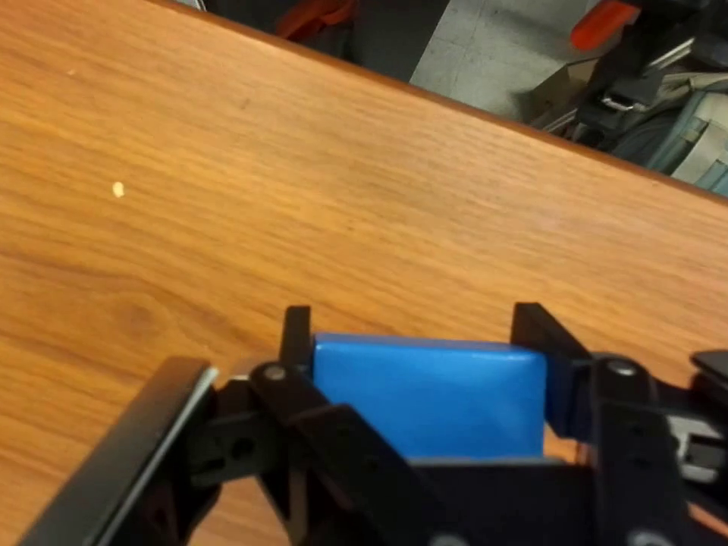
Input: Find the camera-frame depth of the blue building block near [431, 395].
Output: Approximately 14.1 centimeters
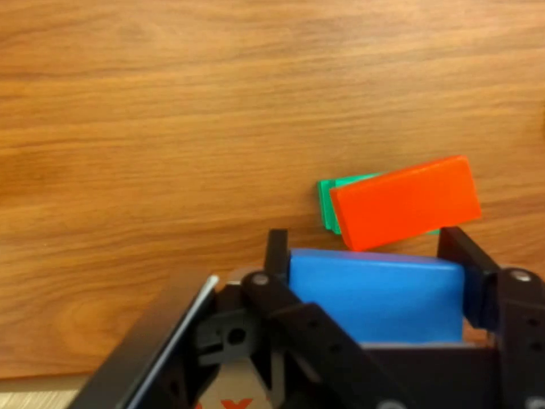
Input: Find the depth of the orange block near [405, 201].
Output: Approximately 18.2 centimeters
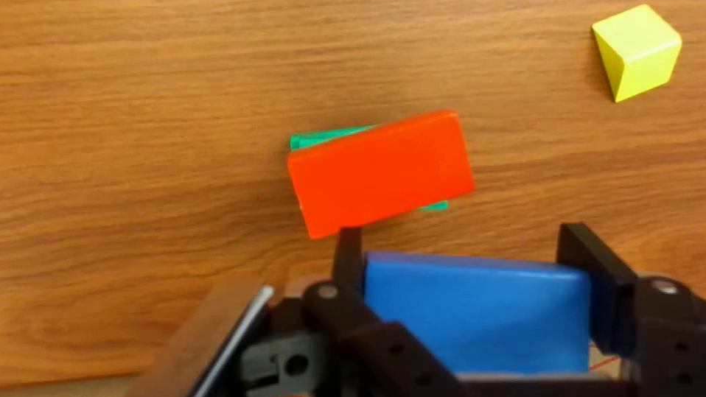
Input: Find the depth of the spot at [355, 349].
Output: Approximately 9.4 centimeters
